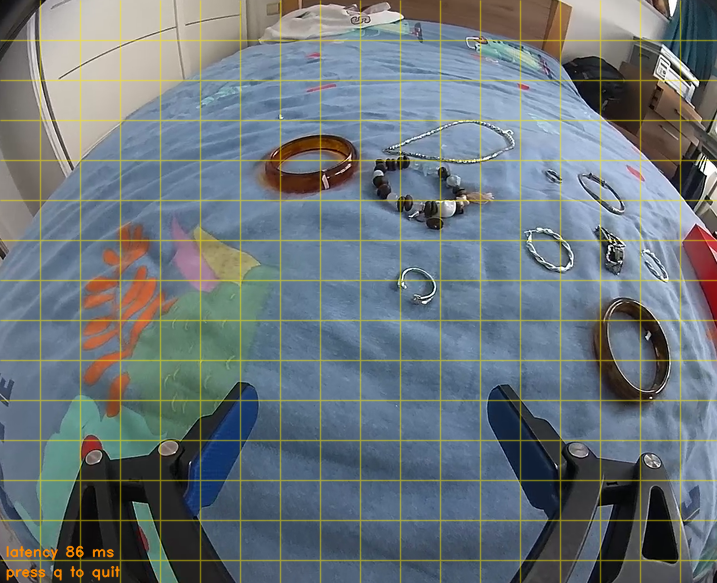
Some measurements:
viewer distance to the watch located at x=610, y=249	179 mm.
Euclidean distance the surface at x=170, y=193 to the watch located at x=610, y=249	372 mm.
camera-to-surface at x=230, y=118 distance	298 mm.
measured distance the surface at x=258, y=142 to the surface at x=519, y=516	337 mm.
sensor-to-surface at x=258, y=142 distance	251 mm.
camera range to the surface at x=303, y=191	206 mm.
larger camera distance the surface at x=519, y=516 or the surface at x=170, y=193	The surface at x=170, y=193.
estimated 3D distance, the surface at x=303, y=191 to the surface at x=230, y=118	206 mm.
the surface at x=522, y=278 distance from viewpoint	165 mm.
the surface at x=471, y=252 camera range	176 mm.
